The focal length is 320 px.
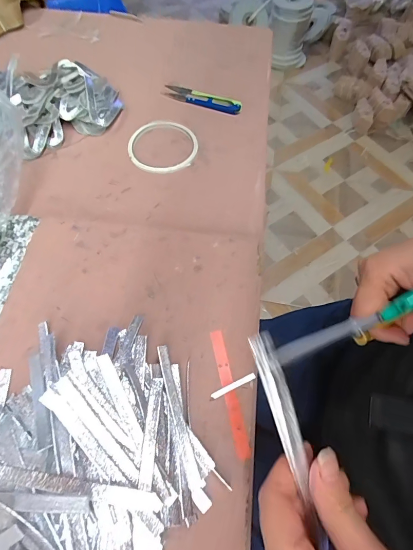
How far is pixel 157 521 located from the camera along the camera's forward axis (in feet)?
0.65

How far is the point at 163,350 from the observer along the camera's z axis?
0.857ft

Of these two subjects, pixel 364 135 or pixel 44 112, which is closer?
pixel 44 112

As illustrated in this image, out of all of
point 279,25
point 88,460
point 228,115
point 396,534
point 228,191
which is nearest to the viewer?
point 88,460

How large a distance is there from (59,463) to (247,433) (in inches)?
5.26

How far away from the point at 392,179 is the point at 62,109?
1.39 meters

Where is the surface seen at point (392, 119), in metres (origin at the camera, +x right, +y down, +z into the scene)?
(0.847, -0.709, 1.464)

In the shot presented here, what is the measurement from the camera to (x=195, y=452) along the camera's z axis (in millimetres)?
234

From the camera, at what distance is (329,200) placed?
1.35m

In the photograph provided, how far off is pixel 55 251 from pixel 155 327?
0.13 m

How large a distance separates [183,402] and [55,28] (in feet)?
2.06

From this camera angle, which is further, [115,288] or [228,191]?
[228,191]

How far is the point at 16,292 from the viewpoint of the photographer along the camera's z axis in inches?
11.71

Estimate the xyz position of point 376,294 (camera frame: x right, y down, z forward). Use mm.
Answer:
(138, 16, 261)

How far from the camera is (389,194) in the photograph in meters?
1.35

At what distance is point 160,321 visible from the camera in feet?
0.95

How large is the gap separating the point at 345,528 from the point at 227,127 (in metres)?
0.44

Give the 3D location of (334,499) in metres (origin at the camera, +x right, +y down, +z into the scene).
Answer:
(0.070, 0.123, 0.176)

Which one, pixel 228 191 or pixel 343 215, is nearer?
pixel 228 191

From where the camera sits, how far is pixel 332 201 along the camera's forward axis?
1345 mm

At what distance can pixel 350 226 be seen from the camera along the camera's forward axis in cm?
133.6

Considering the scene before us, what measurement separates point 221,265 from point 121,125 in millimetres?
267

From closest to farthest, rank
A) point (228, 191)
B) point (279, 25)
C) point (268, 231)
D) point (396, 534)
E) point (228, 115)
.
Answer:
point (396, 534), point (228, 191), point (228, 115), point (268, 231), point (279, 25)
